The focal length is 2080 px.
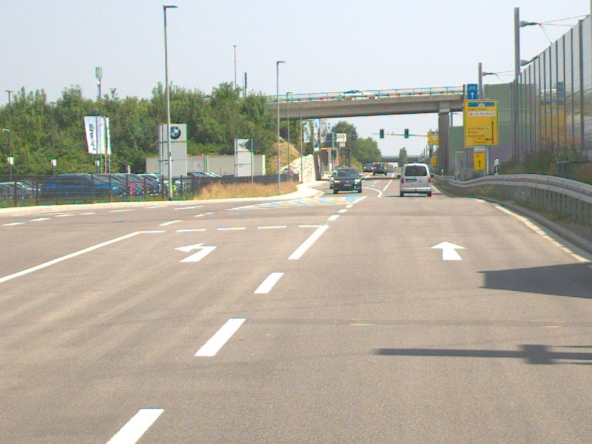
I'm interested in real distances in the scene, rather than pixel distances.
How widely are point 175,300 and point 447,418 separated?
9.01 metres

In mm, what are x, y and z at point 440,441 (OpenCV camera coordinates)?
(754, 1141, 10852)

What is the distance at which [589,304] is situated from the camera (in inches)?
781

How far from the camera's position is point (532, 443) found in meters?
10.8

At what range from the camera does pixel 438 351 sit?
15591 millimetres

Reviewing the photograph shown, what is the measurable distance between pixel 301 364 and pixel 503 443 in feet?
12.6

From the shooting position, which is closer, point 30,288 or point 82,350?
point 82,350

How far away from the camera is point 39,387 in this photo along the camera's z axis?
43.9 ft

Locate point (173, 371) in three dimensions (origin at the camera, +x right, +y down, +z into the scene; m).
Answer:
(-0.82, 1.00, 14.09)

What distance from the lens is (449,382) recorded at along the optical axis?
1342cm

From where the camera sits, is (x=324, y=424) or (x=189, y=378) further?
(x=189, y=378)

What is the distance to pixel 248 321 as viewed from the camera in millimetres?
17726

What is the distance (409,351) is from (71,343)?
8.96ft

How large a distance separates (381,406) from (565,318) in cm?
634

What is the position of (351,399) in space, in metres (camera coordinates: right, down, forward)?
(0.33, 1.07, 12.67)

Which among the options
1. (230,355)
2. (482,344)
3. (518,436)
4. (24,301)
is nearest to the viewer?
(518,436)

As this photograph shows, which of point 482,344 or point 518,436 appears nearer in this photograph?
point 518,436

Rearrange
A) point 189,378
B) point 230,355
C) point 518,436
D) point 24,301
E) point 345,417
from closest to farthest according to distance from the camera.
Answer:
1. point 518,436
2. point 345,417
3. point 189,378
4. point 230,355
5. point 24,301

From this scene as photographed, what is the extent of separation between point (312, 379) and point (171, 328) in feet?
13.2

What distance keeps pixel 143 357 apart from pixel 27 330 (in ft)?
9.55

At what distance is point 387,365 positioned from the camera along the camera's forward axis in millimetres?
14424

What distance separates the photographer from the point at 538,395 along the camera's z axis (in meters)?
12.7

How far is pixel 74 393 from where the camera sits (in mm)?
13127
